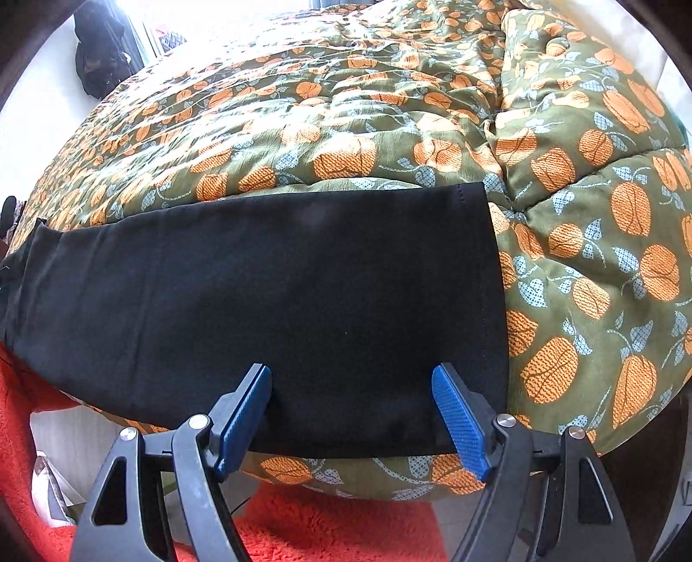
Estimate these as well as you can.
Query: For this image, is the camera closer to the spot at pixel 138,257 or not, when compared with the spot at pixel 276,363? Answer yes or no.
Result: No.
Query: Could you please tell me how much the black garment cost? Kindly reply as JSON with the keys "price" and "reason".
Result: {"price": null, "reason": "The price cannot be determined from the photo."}
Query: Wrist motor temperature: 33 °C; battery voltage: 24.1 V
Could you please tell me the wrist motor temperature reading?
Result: 33 °C
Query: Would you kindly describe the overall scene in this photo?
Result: A piece of black clothing is laid out on a padded green cover with an orange and pale blue plant-like pattern. Two gripper jaws with blue pads reach in from the bottom of the view. Some bright red fabric can be seen below and to the left.
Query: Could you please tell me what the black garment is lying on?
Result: A patterned quilted cover
